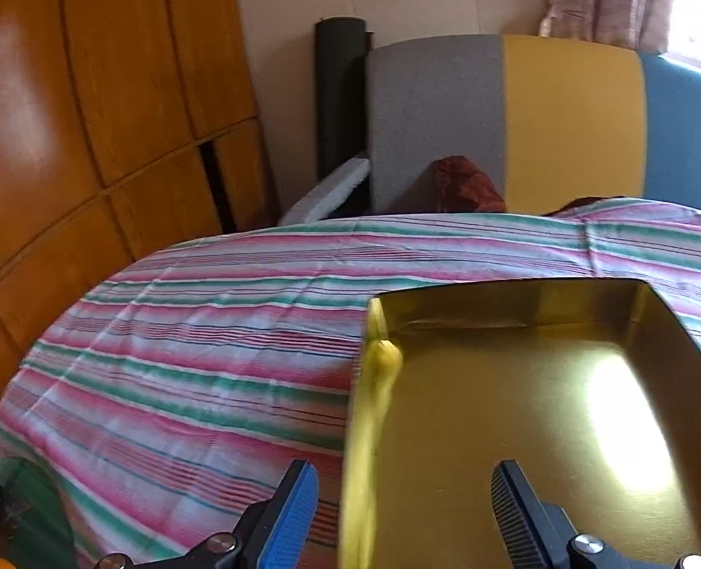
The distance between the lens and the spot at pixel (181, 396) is 36.7 cm.
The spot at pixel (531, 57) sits 81.5 cm from the camera.
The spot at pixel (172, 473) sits 28.3 cm from the camera.
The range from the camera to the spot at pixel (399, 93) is 98.5 cm.
